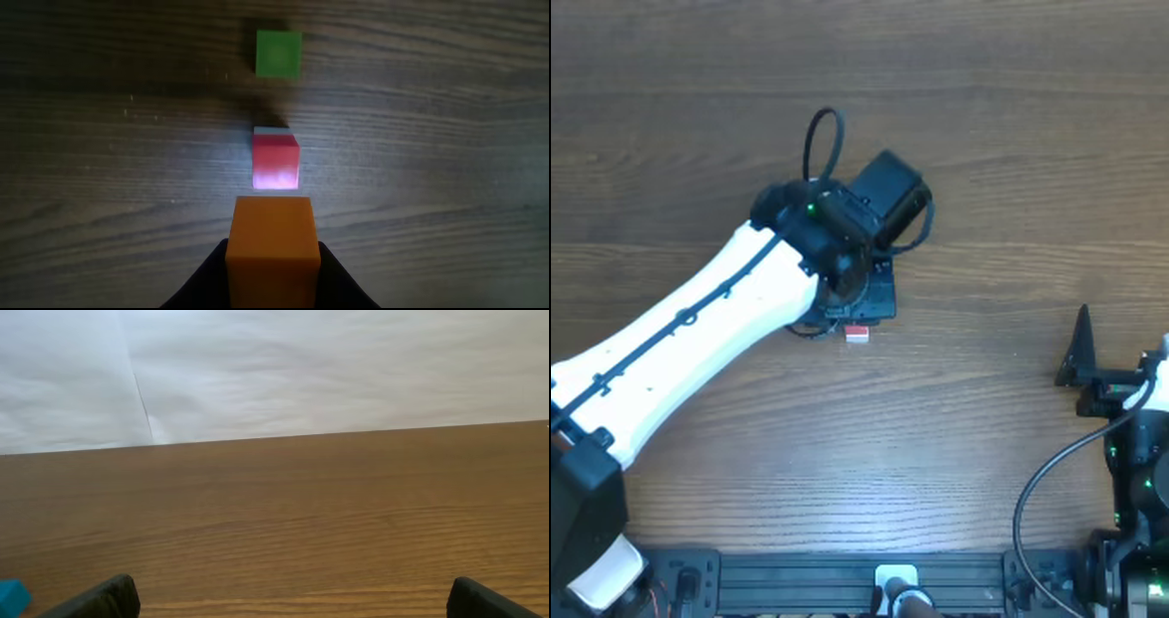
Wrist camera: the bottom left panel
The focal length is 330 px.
end effector tip to the blue cube at (1,599) distance	32.9 centimeters
